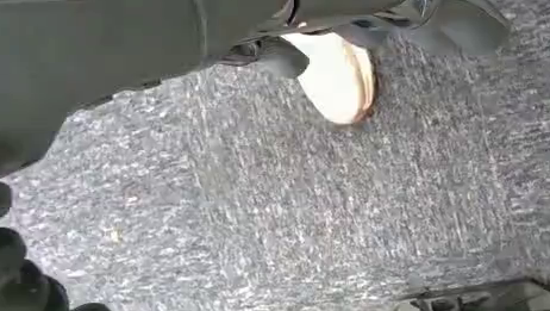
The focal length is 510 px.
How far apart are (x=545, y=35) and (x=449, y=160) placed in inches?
7.64

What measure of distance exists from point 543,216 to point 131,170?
0.698 m

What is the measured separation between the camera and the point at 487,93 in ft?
1.994

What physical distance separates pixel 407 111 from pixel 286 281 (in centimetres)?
33.4

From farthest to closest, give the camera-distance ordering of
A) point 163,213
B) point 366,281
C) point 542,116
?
point 163,213, point 366,281, point 542,116

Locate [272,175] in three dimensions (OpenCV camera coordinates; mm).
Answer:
(-1, 32, 802)

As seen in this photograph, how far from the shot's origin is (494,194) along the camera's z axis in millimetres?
615

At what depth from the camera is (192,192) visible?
0.895m

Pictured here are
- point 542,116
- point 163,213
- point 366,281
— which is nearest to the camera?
point 542,116

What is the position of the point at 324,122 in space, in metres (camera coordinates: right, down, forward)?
(0.074, -0.048, 0.743)

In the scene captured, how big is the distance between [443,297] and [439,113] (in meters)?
0.250

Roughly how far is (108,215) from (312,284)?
17.16 inches

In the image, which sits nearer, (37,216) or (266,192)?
(266,192)

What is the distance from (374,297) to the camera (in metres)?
0.728

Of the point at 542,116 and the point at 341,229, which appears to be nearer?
the point at 542,116

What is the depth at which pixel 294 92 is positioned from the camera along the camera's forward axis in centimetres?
76.5

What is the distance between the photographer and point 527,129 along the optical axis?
58.5 cm

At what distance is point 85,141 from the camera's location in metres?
1.026

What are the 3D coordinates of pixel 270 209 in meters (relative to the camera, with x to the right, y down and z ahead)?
(-0.004, 0.084, 0.811)

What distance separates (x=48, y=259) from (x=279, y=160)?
60.7 cm

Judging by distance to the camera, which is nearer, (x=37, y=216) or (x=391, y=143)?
(x=391, y=143)

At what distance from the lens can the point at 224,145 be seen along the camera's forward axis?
84.8cm

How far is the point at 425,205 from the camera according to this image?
66.8 cm
